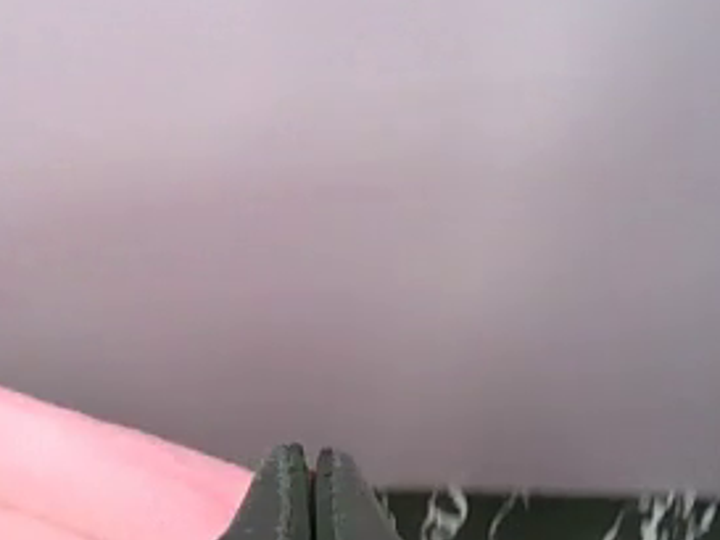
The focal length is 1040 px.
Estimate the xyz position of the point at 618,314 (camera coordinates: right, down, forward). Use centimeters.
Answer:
(12.7, 2.3, 51.3)

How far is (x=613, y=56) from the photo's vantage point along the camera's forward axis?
1.308 feet

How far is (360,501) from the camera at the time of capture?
0.390ft

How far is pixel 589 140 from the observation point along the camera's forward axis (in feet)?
1.42

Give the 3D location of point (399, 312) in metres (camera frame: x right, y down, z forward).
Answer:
(0.020, 0.023, 0.543)

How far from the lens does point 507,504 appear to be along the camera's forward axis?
2.179 ft

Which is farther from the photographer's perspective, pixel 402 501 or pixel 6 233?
pixel 402 501

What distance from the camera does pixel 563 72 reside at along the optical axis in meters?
0.41

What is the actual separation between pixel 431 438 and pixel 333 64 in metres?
0.29

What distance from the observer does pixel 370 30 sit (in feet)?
1.34

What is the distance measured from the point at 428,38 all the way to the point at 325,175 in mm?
92

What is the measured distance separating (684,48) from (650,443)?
11.09 inches

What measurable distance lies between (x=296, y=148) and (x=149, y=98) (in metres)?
0.07

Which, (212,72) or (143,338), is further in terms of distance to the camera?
(143,338)

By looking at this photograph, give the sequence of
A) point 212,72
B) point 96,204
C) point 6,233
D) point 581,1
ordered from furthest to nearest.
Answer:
point 6,233 → point 96,204 → point 212,72 → point 581,1

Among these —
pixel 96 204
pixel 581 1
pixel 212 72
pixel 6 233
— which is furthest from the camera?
pixel 6 233

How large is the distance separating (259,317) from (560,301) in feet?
0.54

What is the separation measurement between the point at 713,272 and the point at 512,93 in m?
0.14

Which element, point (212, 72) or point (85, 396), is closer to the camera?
point (212, 72)

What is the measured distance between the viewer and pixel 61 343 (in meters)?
0.63

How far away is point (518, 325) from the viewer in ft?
1.76

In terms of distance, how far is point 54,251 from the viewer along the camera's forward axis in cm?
55.6

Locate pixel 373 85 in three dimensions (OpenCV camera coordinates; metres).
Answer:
(0.005, -0.075, 0.430)
